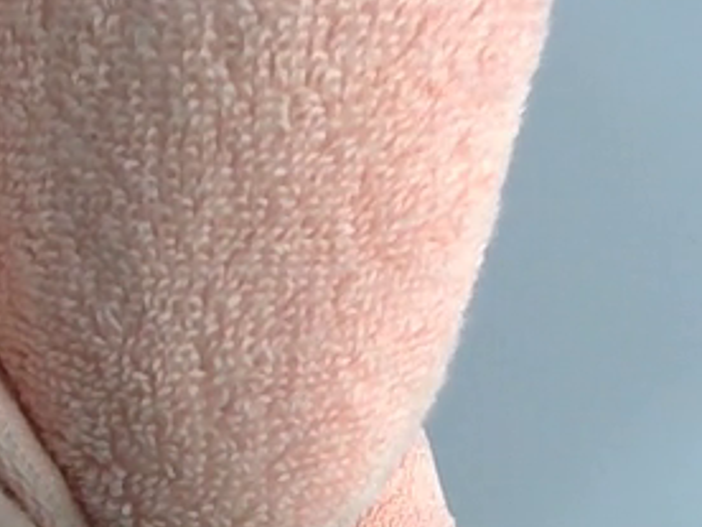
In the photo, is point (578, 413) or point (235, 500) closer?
point (235, 500)

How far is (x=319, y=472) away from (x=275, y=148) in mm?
34

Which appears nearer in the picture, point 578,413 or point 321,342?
point 321,342

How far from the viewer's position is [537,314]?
465 millimetres

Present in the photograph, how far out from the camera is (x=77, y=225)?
3.35 inches

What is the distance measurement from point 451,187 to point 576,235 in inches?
13.91

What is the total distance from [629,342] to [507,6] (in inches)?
15.54

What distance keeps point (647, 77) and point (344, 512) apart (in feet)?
1.07

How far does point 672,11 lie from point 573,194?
0.08 meters

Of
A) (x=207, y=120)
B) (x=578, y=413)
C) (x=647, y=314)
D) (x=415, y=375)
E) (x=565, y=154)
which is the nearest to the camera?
(x=207, y=120)

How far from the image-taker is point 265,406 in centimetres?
9.4

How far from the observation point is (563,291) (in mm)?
457

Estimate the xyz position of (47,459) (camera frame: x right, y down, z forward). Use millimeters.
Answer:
(-30, 19, 93)

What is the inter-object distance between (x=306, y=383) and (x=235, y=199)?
0.79 inches

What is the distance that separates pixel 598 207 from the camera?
0.43m

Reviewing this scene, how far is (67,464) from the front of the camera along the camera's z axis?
0.304ft

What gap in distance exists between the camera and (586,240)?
441 millimetres

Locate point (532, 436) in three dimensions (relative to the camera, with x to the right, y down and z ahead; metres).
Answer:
(0.089, 0.087, 0.509)

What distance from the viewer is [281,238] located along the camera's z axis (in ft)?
0.29

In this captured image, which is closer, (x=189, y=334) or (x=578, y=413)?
(x=189, y=334)

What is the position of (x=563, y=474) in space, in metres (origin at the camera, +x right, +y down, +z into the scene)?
(0.107, 0.108, 0.522)

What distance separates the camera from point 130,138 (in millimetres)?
82

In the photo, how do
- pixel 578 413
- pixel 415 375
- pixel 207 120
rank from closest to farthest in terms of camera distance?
pixel 207 120
pixel 415 375
pixel 578 413
